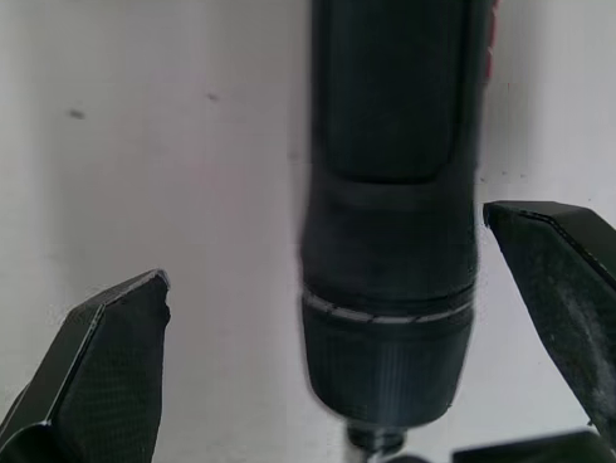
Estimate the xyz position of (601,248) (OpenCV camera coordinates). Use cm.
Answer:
(4.4, 0.3, 7.5)

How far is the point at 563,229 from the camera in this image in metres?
0.082

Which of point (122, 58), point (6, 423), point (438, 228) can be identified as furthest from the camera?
point (122, 58)

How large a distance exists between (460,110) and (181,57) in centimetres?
7.3

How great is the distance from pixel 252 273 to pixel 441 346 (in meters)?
0.054

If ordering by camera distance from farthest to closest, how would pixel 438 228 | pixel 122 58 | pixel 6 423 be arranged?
pixel 122 58 > pixel 438 228 > pixel 6 423

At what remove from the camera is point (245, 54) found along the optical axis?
0.119 m

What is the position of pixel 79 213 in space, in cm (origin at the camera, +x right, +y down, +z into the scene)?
(-6.6, -0.5, 14.0)

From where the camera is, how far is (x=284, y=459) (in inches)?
5.06

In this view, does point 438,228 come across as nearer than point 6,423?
No

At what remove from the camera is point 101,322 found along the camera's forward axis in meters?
0.076

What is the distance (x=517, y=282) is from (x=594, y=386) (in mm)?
29

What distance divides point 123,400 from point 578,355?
0.235 ft

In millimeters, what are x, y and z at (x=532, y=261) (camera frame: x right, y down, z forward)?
(42, 6, 93)

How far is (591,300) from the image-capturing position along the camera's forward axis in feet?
0.240

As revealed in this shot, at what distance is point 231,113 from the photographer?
0.406 ft

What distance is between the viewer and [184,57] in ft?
0.403

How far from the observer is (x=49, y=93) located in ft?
0.439

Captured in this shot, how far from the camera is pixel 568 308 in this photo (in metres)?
0.080

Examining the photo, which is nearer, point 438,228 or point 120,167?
point 438,228

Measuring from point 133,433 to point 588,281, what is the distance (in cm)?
7.3

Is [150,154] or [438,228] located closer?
[438,228]
